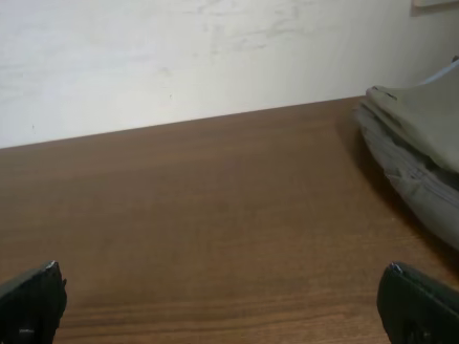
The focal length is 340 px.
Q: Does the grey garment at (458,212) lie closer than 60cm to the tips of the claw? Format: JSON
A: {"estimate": true}
